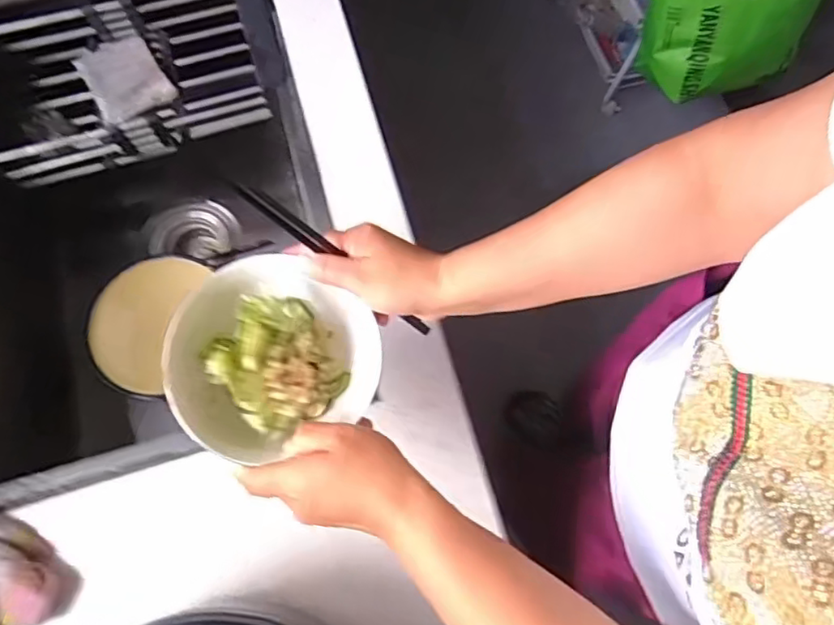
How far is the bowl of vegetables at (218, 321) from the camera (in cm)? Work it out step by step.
Endpoints: (161, 359), (382, 359)
Physical size: about 17.0 cm
Size in pixels = 382 - 161 = 221 px
Focal length: about 600 px
Distance from the camera = focal length * physical size / size in pixels = 600 * 17.0 / 221 = 46.2 cm
